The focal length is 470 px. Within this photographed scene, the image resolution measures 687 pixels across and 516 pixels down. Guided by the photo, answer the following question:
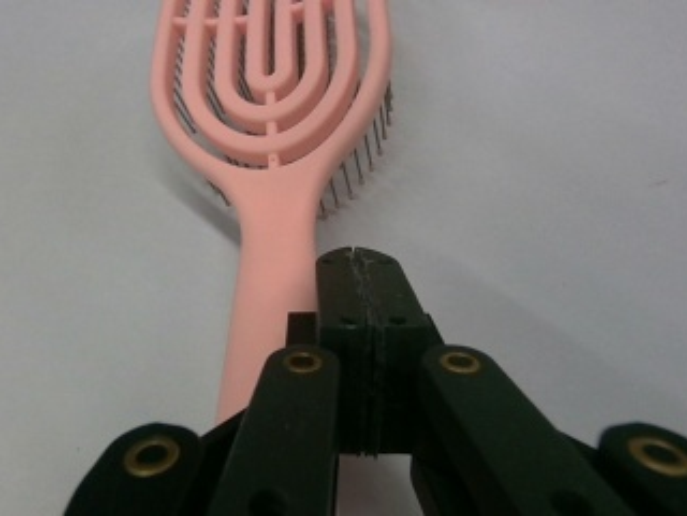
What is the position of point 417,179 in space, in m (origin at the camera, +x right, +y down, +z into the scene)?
(0.023, -0.025, 0.151)

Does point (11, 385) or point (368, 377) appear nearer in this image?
point (368, 377)

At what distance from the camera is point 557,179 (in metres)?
0.15

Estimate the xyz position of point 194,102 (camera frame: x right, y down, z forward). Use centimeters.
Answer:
(-3.6, -3.8, 11.2)

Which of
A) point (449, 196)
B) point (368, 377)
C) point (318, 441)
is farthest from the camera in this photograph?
point (449, 196)

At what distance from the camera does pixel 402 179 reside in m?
0.15

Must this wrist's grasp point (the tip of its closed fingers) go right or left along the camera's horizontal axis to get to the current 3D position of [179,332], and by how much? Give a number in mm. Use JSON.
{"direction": "left", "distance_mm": 49}

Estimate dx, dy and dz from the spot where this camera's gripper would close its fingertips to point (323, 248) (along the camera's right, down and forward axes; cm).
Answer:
(-0.8, -0.9, 2.9)

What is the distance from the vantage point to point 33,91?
18.2 centimetres

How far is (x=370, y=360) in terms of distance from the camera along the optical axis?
0.08m

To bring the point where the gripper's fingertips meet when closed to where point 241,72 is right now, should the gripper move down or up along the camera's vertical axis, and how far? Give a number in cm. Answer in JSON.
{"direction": "up", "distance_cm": 5.7}

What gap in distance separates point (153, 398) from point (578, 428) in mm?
108

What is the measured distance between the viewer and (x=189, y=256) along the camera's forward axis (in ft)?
0.47

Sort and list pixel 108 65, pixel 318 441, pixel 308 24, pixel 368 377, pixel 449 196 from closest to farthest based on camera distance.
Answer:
pixel 318 441, pixel 368 377, pixel 308 24, pixel 449 196, pixel 108 65

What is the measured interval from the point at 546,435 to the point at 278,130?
81 mm

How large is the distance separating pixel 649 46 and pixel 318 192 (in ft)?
0.48

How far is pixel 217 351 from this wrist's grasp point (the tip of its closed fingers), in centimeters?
4.5

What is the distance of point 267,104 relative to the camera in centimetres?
10.9

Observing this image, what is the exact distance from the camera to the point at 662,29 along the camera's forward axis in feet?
0.57

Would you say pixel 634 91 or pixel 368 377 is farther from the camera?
pixel 634 91

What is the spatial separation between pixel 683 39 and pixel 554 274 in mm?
108

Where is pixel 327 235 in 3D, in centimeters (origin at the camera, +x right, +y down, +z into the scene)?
(-0.5, -0.7, 14.4)

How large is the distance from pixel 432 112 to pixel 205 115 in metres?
0.09

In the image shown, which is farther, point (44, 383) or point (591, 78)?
point (591, 78)

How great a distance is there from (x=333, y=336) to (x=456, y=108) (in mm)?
116

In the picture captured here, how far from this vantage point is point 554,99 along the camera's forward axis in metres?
0.16

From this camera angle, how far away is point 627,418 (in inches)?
4.59
